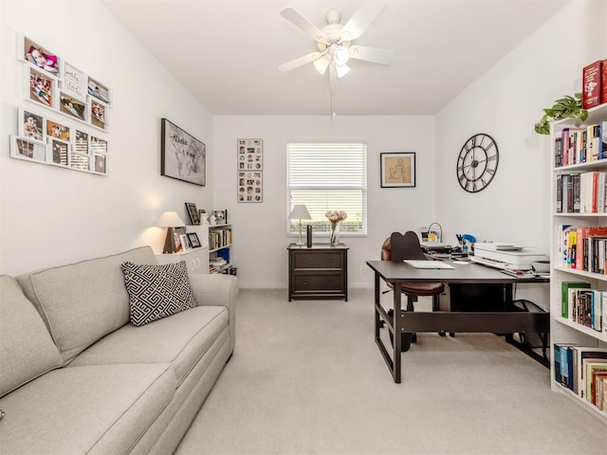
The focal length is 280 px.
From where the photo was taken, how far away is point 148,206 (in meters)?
2.70

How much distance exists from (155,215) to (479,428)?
9.79 ft

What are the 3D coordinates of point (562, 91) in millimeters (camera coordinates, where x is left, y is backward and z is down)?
(-1989, -2178, -1044)

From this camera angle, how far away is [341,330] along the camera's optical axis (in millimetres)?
2854

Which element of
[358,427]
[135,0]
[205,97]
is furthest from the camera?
[205,97]

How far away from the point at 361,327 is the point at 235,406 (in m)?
1.57

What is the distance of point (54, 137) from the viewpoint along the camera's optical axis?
170 centimetres

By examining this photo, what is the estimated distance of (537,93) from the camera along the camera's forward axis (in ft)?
7.97

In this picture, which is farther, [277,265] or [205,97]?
[277,265]

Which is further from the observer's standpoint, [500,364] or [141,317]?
[500,364]

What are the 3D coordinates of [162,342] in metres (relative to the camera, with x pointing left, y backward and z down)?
(0.75, -1.51, 0.61)

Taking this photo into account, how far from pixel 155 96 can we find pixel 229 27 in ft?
3.39

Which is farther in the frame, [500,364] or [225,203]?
[225,203]

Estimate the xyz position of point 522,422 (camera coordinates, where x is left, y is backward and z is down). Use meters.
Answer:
(-1.20, -1.56, 1.07)

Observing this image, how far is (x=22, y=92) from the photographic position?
60.2 inches

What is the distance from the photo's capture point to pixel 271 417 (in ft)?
5.29

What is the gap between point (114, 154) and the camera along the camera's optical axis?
224cm

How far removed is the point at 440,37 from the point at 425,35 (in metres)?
0.15

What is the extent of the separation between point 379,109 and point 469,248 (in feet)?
7.63

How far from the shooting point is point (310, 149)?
448 centimetres

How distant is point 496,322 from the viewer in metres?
2.02

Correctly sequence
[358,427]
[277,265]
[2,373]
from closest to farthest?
[2,373]
[358,427]
[277,265]

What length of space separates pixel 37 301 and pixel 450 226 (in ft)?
14.1
